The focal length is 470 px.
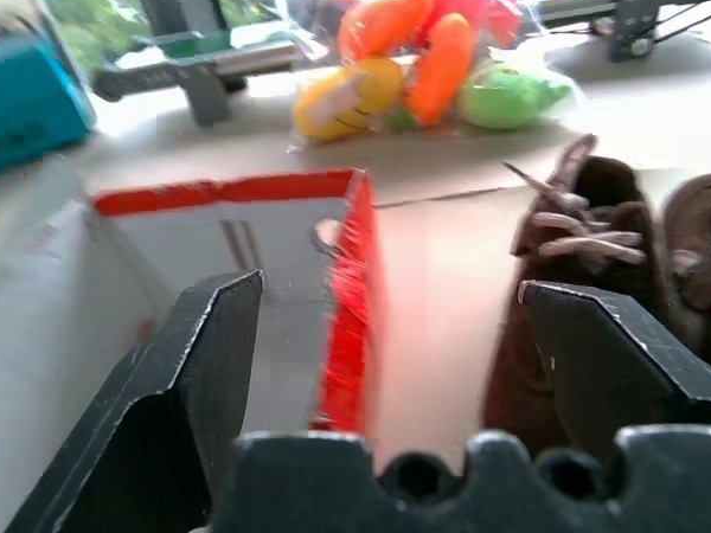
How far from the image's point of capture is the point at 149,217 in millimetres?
230

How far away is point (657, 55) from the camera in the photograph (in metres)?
0.469

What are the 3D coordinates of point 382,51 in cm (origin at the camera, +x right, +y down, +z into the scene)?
(2.1, -16.8, 36.4)

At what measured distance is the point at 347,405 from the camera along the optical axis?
4.90 inches

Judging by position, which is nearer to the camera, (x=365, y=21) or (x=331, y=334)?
(x=331, y=334)

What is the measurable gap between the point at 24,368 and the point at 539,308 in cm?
19.7

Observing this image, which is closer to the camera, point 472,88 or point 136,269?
point 136,269

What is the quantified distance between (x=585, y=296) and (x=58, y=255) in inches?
8.65

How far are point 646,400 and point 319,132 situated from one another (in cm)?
35.7

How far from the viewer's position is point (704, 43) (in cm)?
47.1

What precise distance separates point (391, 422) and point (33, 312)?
0.158 metres

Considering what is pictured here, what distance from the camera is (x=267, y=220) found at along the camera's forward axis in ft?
0.730

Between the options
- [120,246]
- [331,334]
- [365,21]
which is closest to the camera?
[331,334]

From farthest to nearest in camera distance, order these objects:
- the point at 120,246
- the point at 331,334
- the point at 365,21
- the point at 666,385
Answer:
1. the point at 365,21
2. the point at 120,246
3. the point at 331,334
4. the point at 666,385

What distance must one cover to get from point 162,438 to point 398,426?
0.476ft

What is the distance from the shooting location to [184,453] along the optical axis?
6.2 cm

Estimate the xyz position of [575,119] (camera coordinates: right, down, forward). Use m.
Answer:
(0.185, -0.125, 0.391)

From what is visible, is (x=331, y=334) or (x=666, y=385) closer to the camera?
(x=666, y=385)

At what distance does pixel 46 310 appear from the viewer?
0.201m

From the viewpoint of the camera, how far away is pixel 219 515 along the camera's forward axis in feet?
0.149

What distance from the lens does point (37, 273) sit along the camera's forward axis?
0.662 feet

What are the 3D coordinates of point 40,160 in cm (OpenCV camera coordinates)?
(-36.2, -12.2, 53.5)
